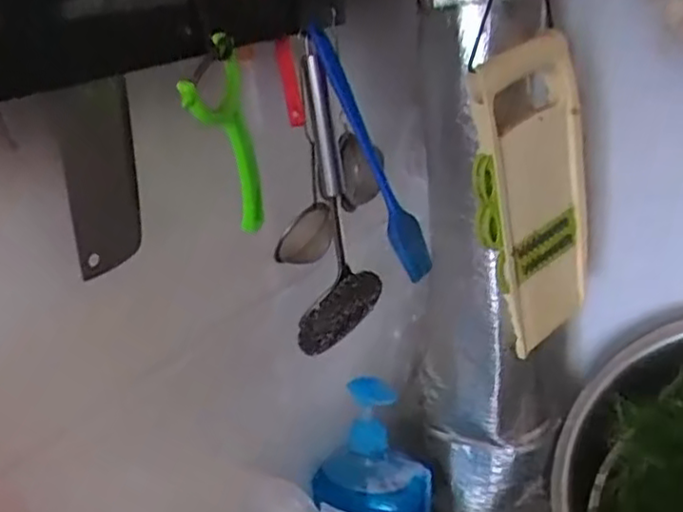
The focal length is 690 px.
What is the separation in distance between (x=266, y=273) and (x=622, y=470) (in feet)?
1.259

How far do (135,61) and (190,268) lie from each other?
0.944 ft

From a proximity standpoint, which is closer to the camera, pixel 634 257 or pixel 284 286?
pixel 284 286

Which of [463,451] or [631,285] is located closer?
[463,451]

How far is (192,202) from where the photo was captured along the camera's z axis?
604 mm

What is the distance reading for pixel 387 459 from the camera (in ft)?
2.177

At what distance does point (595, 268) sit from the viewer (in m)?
0.778

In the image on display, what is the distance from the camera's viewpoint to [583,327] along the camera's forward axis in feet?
2.739

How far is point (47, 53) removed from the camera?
0.348 metres

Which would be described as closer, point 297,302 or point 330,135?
point 330,135

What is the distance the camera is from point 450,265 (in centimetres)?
66.7

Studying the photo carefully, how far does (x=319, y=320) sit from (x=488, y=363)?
0.643 feet

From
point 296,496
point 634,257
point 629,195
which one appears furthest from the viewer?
point 634,257

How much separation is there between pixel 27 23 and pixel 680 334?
0.654m

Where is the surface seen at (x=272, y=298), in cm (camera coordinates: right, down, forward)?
(-6.5, 4.0, 65.0)

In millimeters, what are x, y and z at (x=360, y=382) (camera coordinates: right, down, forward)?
(17, 115, 635)

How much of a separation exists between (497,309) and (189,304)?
289 mm

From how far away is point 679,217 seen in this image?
0.752 metres

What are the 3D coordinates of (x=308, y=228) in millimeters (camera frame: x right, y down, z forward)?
(-28, -23, 595)

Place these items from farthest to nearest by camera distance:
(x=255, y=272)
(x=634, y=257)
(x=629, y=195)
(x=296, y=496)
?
(x=634, y=257)
(x=629, y=195)
(x=255, y=272)
(x=296, y=496)

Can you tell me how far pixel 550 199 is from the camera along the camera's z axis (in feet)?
2.126

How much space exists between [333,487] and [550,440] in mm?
234

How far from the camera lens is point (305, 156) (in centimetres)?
55.0
